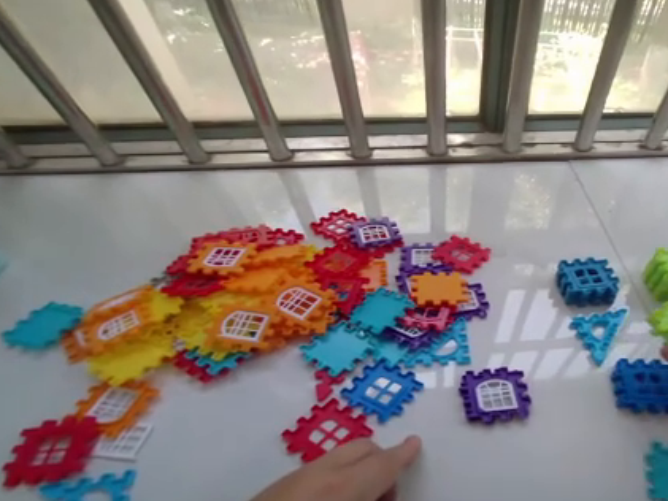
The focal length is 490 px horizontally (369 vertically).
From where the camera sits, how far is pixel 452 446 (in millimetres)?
361

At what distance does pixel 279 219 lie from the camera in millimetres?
739

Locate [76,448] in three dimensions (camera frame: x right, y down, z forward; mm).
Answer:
(-172, 186, 426)

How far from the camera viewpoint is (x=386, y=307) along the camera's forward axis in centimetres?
45.3

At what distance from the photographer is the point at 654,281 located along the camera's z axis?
406mm

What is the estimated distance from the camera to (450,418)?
0.377 meters

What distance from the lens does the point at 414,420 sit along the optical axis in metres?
0.384

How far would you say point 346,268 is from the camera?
1.648 feet

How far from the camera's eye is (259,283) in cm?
47.3

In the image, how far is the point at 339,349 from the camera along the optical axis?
44.0 cm
